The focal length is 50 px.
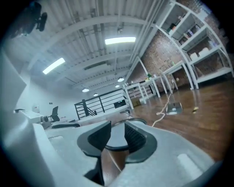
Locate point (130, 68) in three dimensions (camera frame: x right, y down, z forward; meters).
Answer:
(1.096, -2.095, 4.292)

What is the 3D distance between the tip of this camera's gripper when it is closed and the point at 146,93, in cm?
273.1

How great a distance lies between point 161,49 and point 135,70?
8.239 feet

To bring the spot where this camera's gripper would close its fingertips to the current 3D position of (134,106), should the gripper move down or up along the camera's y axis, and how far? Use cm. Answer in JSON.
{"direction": "down", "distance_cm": 46.1}

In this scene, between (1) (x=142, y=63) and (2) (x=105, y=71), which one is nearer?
(1) (x=142, y=63)

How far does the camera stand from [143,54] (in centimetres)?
256.7

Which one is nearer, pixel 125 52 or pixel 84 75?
pixel 125 52

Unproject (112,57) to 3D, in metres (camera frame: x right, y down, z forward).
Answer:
(-0.296, -1.941, 2.607)

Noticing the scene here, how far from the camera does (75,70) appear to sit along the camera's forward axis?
2302 mm

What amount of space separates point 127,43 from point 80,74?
3435 mm

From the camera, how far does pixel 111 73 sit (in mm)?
4347

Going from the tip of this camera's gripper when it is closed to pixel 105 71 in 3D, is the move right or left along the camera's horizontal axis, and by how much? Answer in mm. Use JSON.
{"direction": "left", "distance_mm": 979}

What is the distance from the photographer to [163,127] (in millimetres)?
431

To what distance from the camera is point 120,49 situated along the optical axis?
2.577 metres

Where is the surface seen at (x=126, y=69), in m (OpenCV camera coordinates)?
(0.737, -2.149, 4.586)

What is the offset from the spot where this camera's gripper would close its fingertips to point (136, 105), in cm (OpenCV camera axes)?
(75.4, 41.8, 196.8)

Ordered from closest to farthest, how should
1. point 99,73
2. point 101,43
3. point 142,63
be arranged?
point 101,43 → point 142,63 → point 99,73

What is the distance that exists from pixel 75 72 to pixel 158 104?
427.1cm

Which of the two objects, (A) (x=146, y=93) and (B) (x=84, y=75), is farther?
(B) (x=84, y=75)

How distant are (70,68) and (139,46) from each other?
149.37 inches

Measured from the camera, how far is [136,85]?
181.0cm

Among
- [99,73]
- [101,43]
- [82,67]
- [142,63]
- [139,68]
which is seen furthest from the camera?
[99,73]

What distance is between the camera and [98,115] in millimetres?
2360

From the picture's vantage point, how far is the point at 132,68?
4206 mm

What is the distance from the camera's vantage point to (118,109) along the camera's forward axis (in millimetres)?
2511

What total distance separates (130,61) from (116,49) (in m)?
1.488

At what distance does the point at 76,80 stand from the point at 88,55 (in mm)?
2364
